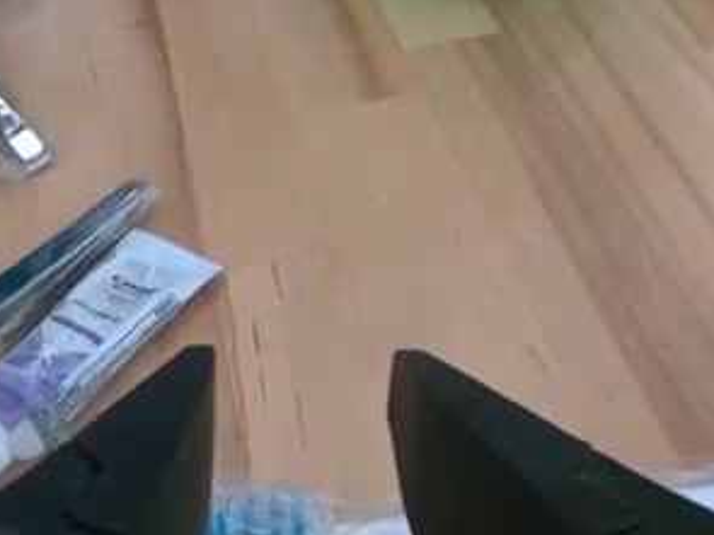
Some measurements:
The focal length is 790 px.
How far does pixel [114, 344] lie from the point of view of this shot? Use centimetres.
22.0 centimetres
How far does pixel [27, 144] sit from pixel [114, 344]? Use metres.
0.101 metres
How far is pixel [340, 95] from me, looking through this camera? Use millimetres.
300 millimetres
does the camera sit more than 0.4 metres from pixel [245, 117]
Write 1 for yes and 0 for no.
0
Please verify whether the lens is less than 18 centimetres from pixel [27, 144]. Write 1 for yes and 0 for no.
0
